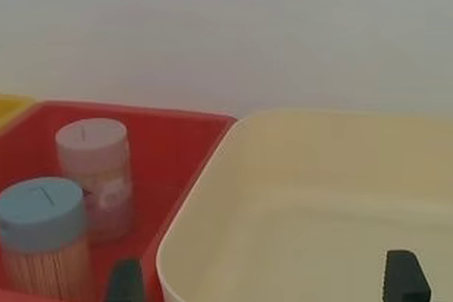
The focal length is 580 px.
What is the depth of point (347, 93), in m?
0.474
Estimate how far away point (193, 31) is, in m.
0.488
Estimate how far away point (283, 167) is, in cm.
44.6
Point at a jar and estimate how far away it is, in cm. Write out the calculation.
Pixel: (38, 214)
Edges: (2, 249), (85, 238)
Span in the image = √((85 − 2)² + (249 − 238)²) = 84 px
Real span ≈ 4.3 cm
Depth = focal length × real span / span in the image = 580 × 4.3 / 84 = 29.7 cm
